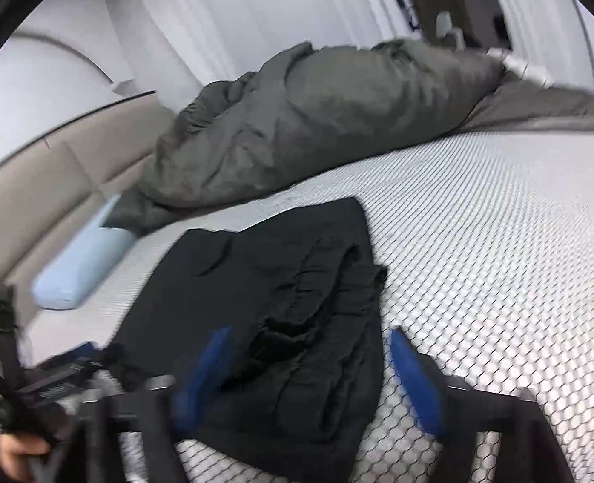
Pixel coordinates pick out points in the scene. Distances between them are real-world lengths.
The spot at pixel [330, 148] and the spot at pixel [147, 195] sit about 61.7cm from each other.
The estimated distance from the spot at pixel [412, 98] to the spot at pixel [218, 127] is 54.1cm.
The depth gap between the spot at pixel [106, 293] and the farther spot at pixel [218, 127] is 15.3cm.
In this image, the depth of the spot at pixel [384, 149] is roughly 51.9cm.
